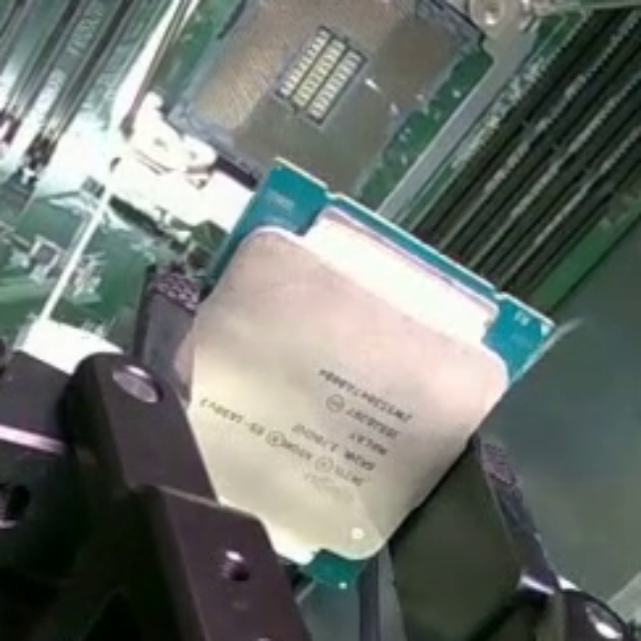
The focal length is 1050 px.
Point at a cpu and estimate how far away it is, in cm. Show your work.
Pixel: (342, 366)
Edges: (201, 306), (452, 459)
Size in the image = sqrt((452 - 201)**2 + (459 - 306)**2) = 294 px
True size ~ 4.2 cm
Distance from the camera = focal length * true size / size in the image = 1050 * 4.2 / 294 = 15.0 cm
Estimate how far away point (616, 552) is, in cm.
22.2
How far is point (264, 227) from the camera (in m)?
0.140
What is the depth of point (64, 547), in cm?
11.6
